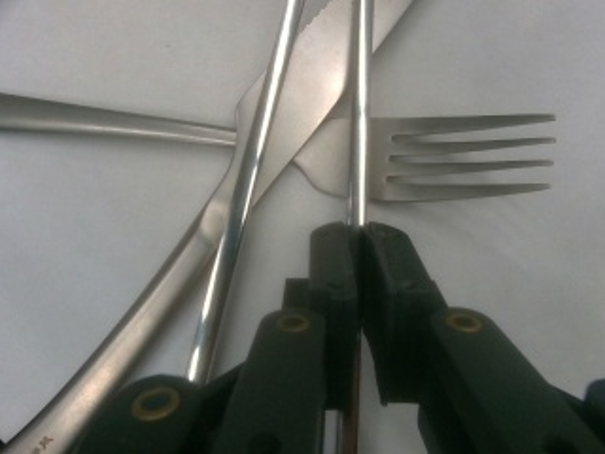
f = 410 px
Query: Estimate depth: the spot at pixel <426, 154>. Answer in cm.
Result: 11.3 cm
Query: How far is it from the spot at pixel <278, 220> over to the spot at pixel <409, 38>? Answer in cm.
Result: 6.6 cm
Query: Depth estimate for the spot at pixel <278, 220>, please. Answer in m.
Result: 0.118 m
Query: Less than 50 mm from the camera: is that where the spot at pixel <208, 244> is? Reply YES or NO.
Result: NO
